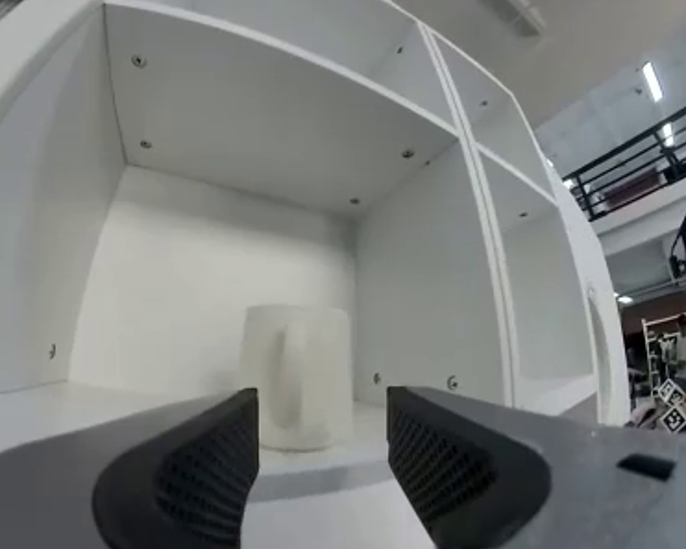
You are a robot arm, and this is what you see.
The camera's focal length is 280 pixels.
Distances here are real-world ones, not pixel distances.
How far are the point at (330, 472) and the point at (248, 263) from each other?
=> Roughly 304 millimeters
In terms of depth, which comes first from the camera: the point at (330, 472) or the point at (256, 198)?
=> The point at (330, 472)
The point at (248, 263) vs the point at (507, 93), which is nearer the lens?
=> The point at (248, 263)
The point at (254, 24) vs the point at (191, 32): how much deeper into the scene is the first?
=> Roughly 217 millimeters
